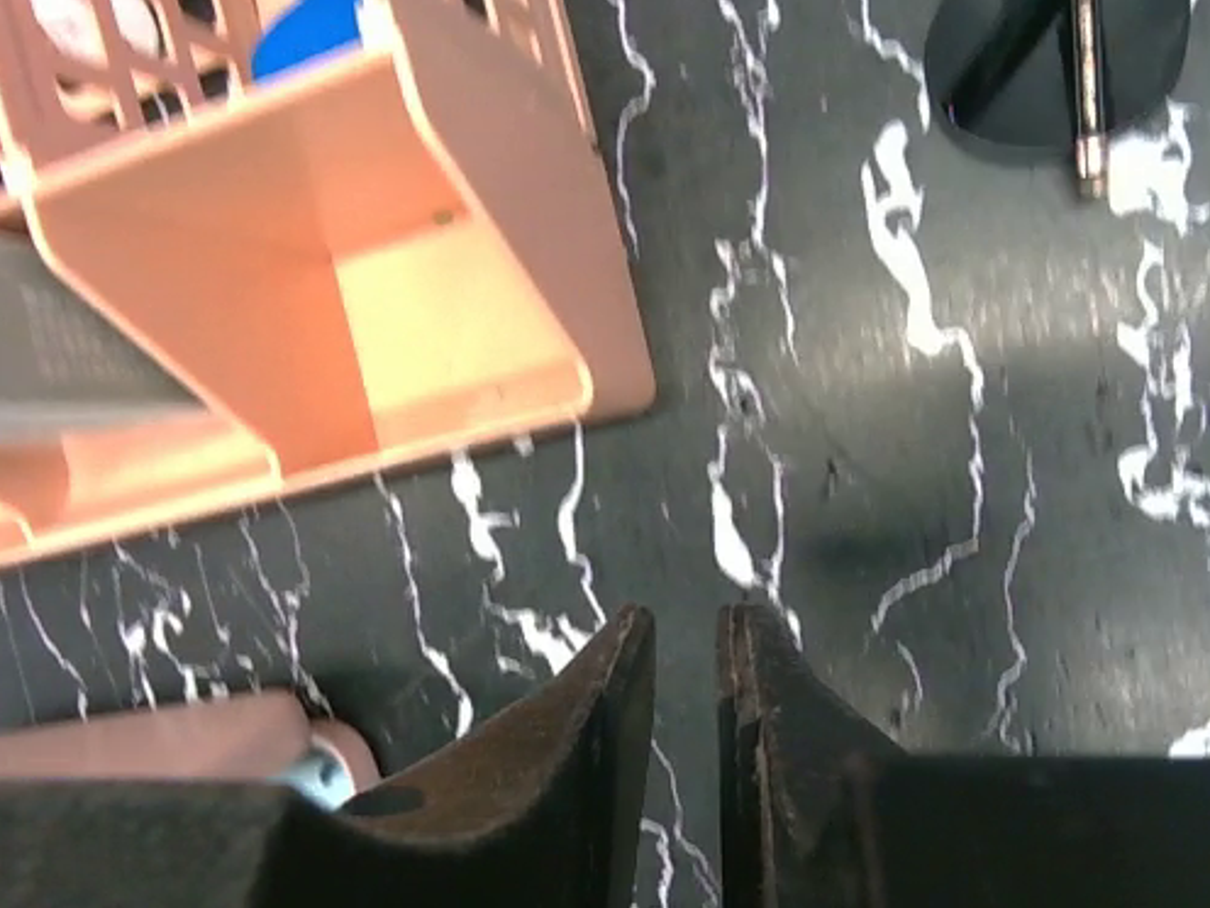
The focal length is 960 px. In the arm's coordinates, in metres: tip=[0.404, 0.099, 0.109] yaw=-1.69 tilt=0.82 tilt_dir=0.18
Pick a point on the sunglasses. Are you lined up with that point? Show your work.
Sunglasses: pixel (1050, 28)
Spot straight below the gripper: (804, 541)
Gap right in the picture ≈ 0.054 m
Gap up in the picture ≈ 0.115 m
Picture right, in the arm's axes = (cos(yaw), sin(yaw)) = (cos(-1.69), sin(-1.69)) = (-0.119, -0.993)
Picture up, in the arm's axes = (-sin(yaw), cos(yaw)) = (0.993, -0.119)
Move = gap right × picture right + gap up × picture up = 0.054 × (-0.119, -0.993) + 0.115 × (0.993, -0.119) = (0.108, -0.067) m
New position = tip + move = (0.404, 0.099) + (0.108, -0.067) = (0.512, 0.032) m
Length of the move = √(0.108² + (-0.067)²) = 0.127 m
Lined up (within 0.02 m)? 0.127 ≥ 0.02, so no
